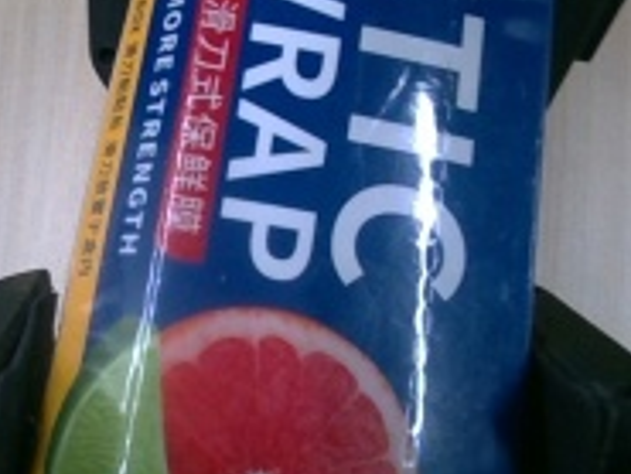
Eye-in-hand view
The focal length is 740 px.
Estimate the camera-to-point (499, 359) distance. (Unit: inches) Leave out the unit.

3.1

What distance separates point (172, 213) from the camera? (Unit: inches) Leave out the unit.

2.8

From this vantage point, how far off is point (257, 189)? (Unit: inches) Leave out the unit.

2.9

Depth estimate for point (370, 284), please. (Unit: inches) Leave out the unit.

2.9

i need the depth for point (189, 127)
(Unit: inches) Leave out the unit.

2.9

